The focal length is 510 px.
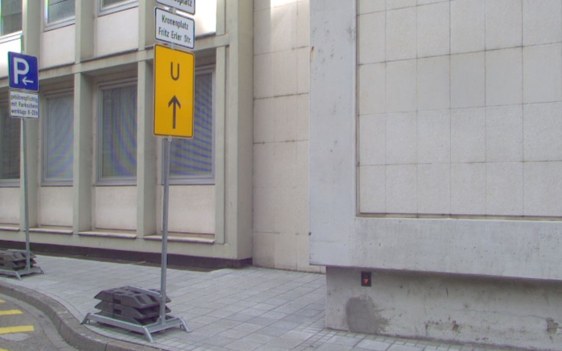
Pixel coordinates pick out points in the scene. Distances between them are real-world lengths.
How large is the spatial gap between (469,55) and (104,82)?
848 cm

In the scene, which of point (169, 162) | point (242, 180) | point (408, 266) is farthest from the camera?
point (169, 162)

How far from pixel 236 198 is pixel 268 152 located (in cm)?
102

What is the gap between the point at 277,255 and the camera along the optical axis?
925cm

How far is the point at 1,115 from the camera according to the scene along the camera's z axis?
42.9 feet

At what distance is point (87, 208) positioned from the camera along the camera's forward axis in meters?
11.2

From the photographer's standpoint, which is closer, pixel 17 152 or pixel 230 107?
pixel 230 107

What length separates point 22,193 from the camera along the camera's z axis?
39.3 ft

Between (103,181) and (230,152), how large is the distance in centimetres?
363

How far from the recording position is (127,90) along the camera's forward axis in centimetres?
1151

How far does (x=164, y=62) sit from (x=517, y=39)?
3338mm

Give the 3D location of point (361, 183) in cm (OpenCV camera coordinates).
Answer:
(82, 8, 541)

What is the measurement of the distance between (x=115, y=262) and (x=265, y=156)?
3.69 metres

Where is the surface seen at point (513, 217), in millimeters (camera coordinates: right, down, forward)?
(2102, 368, 4850)

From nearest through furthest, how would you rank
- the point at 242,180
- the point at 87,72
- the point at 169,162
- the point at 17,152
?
1. the point at 242,180
2. the point at 169,162
3. the point at 87,72
4. the point at 17,152

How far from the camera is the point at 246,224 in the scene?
365 inches

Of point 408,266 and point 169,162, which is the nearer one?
point 408,266

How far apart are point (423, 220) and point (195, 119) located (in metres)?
2.57

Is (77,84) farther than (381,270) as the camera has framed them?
Yes

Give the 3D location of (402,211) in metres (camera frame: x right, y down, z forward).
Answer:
(1.19, 0.34, 5.18)

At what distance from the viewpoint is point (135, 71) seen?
35.4 ft

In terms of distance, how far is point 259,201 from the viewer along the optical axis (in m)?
9.49

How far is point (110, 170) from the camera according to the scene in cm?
1155
